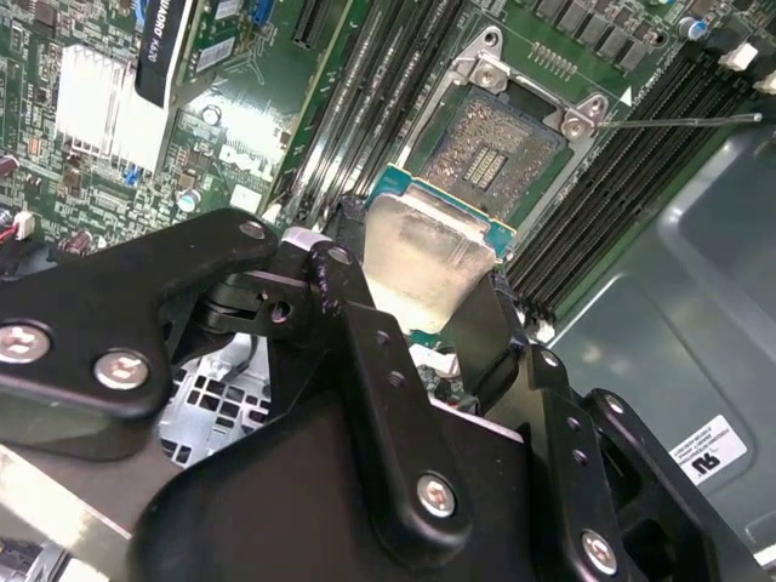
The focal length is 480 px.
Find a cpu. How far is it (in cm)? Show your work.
Location: (431, 261)
Opposite edges: (365, 227), (473, 286)
Span in the image = √((473 − 365)² + (286 − 227)²) = 123 px
True span ≈ 3.9 cm
Depth = focal length × true span / span in the image = 480 × 3.9 / 123 = 15.2 cm
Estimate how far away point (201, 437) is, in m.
0.283
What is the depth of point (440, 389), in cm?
30.4
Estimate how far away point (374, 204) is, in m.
0.136
